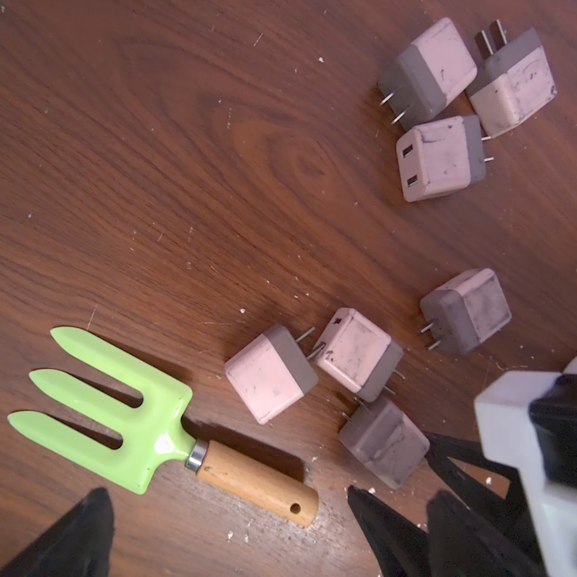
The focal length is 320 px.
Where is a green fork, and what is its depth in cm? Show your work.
Position in the image: (155, 437)
Opposite edges: (32, 372), (315, 517)
Span in pixels = sqrt((315 - 32)^2 + (517 - 372)^2) = 318 px
True span: about 19.1 cm
Depth = focal length * true span / span in pixels = 320 * 19.1 / 318 = 19.2 cm
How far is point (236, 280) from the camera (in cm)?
21.2
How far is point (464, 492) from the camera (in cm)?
20.1
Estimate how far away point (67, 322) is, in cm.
19.3
